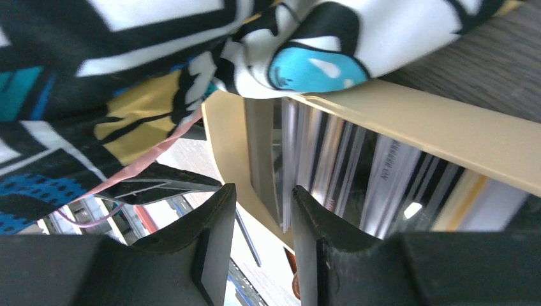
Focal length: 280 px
**Guess how far point (427, 35) is from the lens.**
I'd say 3.1 in.

**Checking: how far is point (162, 118) from my camera right now?**
It's 3.4 in away.

**Ranking point (306, 169) and point (351, 90) by distance from the camera, which comes out farther?**
Farther: point (306, 169)

**What distance is point (393, 157) from the camera at?**
4.4 in.

